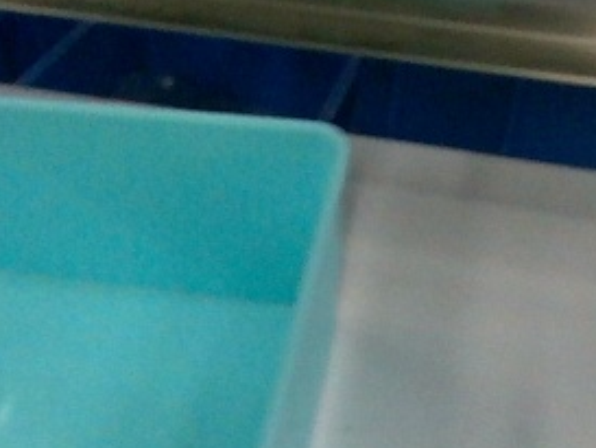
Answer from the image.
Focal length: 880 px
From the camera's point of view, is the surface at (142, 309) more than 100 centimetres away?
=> Nope
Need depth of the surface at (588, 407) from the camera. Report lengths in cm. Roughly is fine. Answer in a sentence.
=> From the lens, the surface at (588, 407) is about 34 centimetres away.
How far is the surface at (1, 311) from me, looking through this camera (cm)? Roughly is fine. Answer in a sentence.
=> The scene depth at the surface at (1, 311) is 39 centimetres.
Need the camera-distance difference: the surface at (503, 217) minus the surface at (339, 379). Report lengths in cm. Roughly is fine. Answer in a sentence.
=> Relative to the surface at (339, 379), the surface at (503, 217) is further back by 6 centimetres.
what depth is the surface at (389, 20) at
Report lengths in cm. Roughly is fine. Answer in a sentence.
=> Measured from the camera, the surface at (389, 20) is 37 centimetres away.
